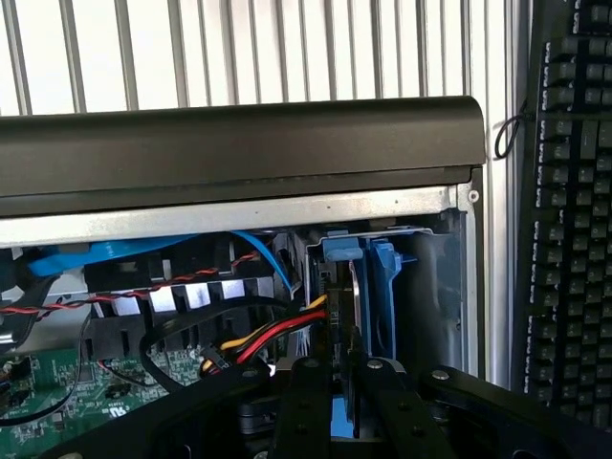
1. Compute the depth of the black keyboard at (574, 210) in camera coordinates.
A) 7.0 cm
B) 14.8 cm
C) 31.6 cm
C)
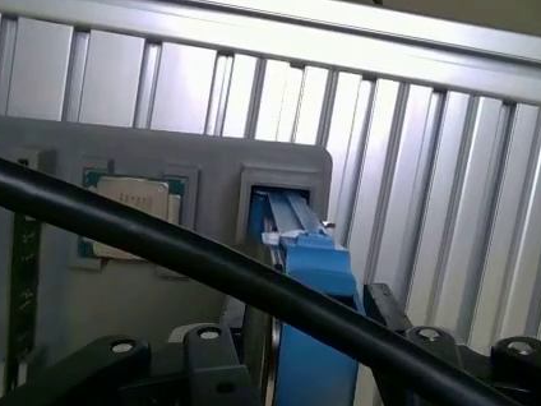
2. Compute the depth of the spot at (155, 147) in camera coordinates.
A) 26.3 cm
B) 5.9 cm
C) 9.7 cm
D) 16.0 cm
A)
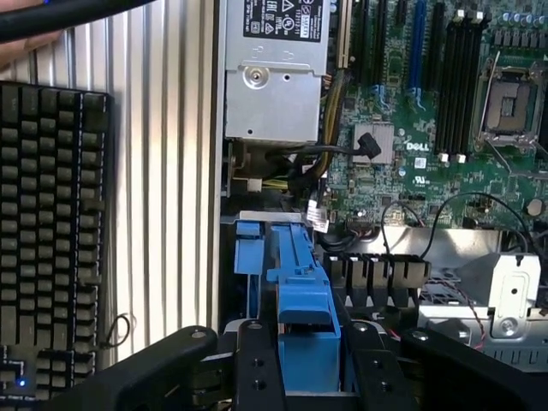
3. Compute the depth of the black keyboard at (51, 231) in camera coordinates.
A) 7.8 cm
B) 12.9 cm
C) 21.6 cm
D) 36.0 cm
D)
